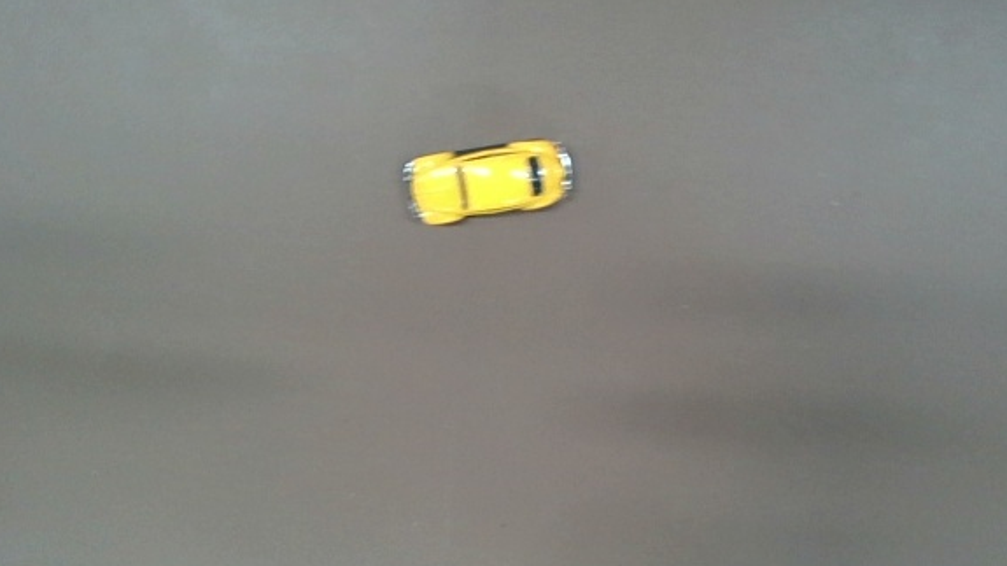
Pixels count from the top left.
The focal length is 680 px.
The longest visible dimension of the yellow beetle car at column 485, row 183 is 11 centimetres.
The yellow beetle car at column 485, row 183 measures 5 centimetres across.
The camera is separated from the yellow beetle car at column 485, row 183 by 45 centimetres.
